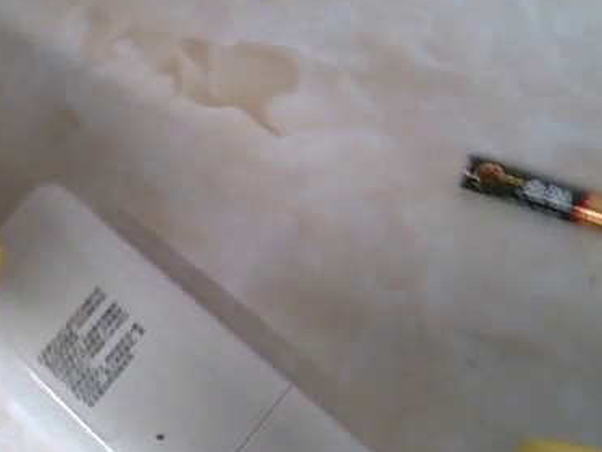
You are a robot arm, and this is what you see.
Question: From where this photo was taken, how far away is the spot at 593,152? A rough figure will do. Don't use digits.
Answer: twenty centimetres

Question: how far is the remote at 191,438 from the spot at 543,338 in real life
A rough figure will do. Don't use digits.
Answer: ten centimetres

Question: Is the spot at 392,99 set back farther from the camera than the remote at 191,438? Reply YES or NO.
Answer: YES

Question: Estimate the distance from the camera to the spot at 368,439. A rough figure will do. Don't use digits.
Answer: eighteen centimetres

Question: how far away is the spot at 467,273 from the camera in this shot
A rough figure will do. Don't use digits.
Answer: nineteen centimetres

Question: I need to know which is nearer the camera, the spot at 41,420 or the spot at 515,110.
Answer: the spot at 41,420

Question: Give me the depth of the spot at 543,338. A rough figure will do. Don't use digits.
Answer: eighteen centimetres

